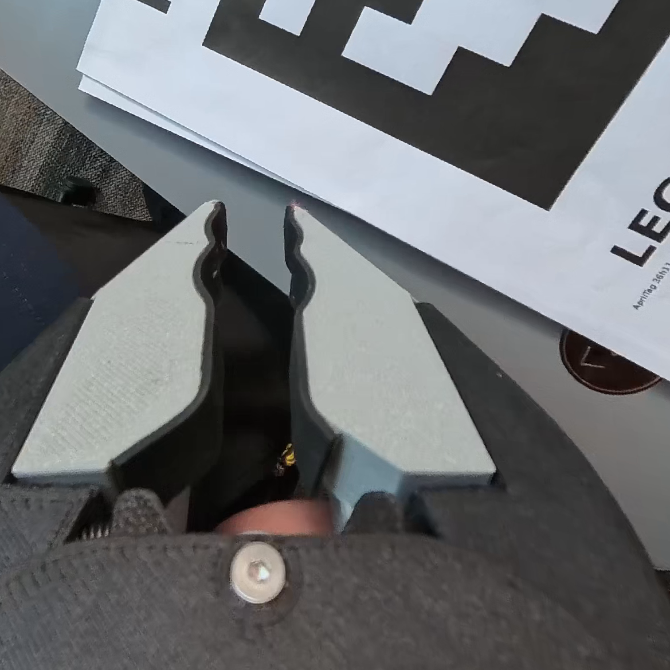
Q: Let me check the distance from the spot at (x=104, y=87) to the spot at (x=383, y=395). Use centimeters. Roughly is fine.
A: 19 cm
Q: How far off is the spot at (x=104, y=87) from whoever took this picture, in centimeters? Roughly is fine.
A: 18 cm
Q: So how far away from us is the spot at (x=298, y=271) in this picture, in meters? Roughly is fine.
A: 0.11 m
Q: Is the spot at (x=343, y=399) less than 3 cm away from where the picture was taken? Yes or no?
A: no
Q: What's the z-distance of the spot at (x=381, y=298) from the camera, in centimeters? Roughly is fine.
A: 10 cm
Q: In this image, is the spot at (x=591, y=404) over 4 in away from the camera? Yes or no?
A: yes
